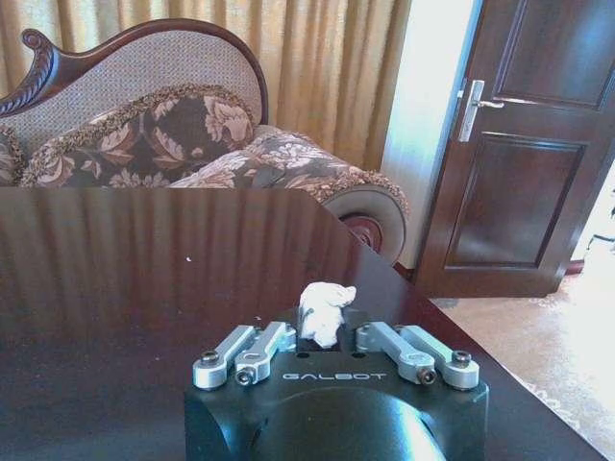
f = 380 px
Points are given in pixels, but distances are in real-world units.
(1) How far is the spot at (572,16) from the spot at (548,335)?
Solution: Approximately 131.3 cm
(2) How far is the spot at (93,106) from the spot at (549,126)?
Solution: Approximately 180.6 cm
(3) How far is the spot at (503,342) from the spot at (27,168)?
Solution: Approximately 187.8 cm
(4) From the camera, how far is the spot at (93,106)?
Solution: Approximately 130.5 cm
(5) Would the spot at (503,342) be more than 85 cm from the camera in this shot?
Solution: Yes
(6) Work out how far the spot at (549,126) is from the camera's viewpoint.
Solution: Approximately 159.3 cm
